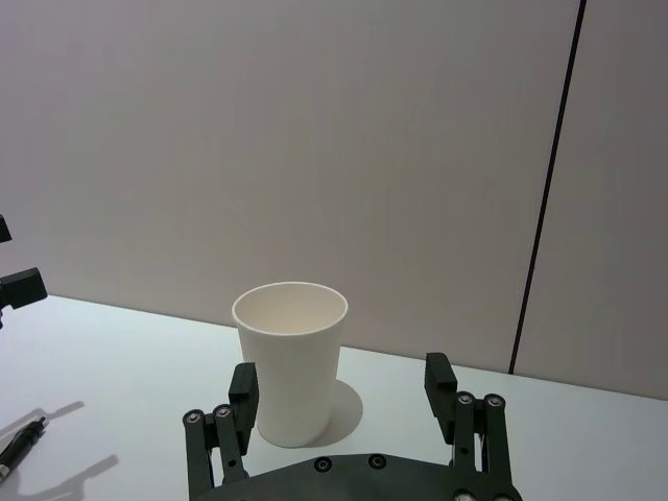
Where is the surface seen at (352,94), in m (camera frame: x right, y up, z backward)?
(0.020, 0.140, -0.366)

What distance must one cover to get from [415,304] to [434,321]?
0.03 meters

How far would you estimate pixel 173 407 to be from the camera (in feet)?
1.25

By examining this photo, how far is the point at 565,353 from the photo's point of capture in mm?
394

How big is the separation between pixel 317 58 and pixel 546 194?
0.23 meters

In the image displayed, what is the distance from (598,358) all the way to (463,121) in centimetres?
25.7

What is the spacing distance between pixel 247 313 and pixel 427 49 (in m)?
0.26

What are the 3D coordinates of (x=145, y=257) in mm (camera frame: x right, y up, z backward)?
(-229, -8, -509)

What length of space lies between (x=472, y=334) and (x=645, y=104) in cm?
24.1

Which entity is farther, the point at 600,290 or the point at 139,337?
the point at 139,337

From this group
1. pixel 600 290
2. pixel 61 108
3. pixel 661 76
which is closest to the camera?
pixel 661 76

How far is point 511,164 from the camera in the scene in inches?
13.66

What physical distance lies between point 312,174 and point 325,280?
114 millimetres

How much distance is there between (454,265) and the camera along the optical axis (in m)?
0.39

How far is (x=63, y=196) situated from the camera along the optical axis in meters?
0.51

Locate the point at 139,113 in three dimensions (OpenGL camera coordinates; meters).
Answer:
(-0.206, 0.149, -0.440)

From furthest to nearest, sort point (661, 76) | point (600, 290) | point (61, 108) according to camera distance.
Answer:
point (61, 108) > point (600, 290) > point (661, 76)

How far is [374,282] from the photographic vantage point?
1.398ft

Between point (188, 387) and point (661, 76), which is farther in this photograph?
point (188, 387)

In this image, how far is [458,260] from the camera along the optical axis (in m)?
0.39

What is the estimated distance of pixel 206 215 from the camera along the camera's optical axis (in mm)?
460

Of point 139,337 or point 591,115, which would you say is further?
point 139,337

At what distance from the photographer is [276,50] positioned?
37.2cm
